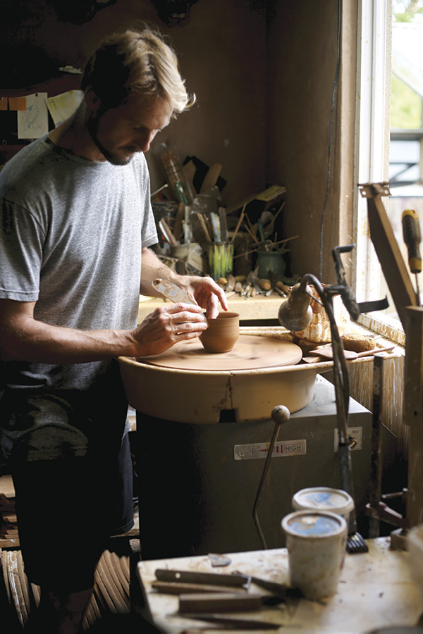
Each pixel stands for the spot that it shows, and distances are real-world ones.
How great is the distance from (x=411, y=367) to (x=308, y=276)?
0.27 m

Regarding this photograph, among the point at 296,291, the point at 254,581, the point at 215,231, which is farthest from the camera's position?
the point at 215,231

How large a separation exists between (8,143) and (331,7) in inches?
78.9

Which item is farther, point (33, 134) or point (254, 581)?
point (33, 134)

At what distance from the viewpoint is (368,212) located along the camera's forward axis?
4.14 feet

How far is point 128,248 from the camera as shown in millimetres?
1930

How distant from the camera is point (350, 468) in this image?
1.21m

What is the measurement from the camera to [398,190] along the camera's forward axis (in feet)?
12.0

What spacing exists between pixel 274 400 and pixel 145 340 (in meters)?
0.41

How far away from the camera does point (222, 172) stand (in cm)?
394

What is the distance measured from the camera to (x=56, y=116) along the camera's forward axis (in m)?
3.48

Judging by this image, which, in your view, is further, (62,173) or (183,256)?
(183,256)

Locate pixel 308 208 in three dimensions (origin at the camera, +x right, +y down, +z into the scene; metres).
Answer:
(0.52, -0.58, 3.08)

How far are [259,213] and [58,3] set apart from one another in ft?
5.95

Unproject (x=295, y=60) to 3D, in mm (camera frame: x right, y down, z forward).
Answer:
(469, -1427, 3195)

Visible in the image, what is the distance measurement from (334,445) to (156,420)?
0.53m

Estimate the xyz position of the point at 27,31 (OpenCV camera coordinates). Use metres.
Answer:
(-1.15, -1.78, 3.58)

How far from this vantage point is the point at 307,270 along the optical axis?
3.18 meters

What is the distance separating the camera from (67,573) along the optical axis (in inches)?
73.2

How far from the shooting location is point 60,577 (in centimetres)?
185

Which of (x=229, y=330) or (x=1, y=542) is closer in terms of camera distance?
(x=229, y=330)

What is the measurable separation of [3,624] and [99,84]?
200 centimetres

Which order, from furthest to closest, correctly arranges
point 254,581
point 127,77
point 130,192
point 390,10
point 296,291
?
point 390,10, point 130,192, point 127,77, point 296,291, point 254,581
